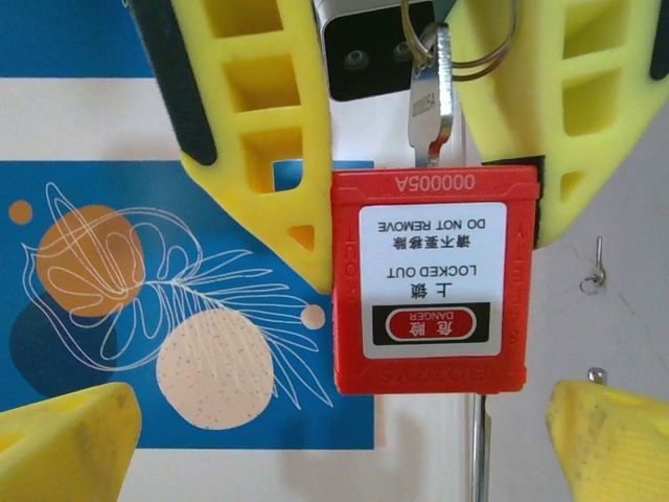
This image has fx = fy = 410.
Operator: If depth keying removed only the more distant of the silver key at column 431, row 94 and the small metal pin at column 593, row 282, would the small metal pin at column 593, row 282 stay in the picture?
a) yes
b) no
Robot: b
Operator: If every pixel's x is replaced by the image width minus x, which side of the silver key at column 431, row 94 does the small metal pin at column 593, row 282 land on, left or right?
a) left
b) right
Robot: a
Operator: Rotate this image 180 degrees: would the small metal pin at column 593, row 282 then appear higher than the silver key at column 431, row 94?
a) yes
b) no
Robot: a
Operator: If both were the same real size, which would look bigger in the photo: the silver key at column 431, row 94 or the small metal pin at column 593, row 282?
a) the silver key
b) the small metal pin
Robot: a
Operator: After rotating the image 360 degrees, does the silver key at column 431, row 94 appear to the left of the small metal pin at column 593, row 282?
a) yes
b) no
Robot: a
Operator: Going from the top of the image toward the bottom, which do you get to later: the small metal pin at column 593, row 282 or the silver key at column 431, row 94?
a) the silver key
b) the small metal pin
Robot: b
